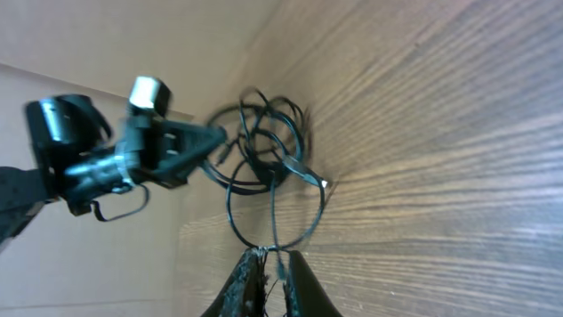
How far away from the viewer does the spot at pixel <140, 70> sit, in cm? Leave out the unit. 77.4
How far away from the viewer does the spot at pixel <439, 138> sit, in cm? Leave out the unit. 24.0
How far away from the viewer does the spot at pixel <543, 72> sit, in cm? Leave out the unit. 18.8
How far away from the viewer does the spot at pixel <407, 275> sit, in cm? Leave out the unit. 24.5
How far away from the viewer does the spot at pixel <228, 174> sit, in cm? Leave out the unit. 65.1
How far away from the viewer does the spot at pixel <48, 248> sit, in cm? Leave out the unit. 77.9
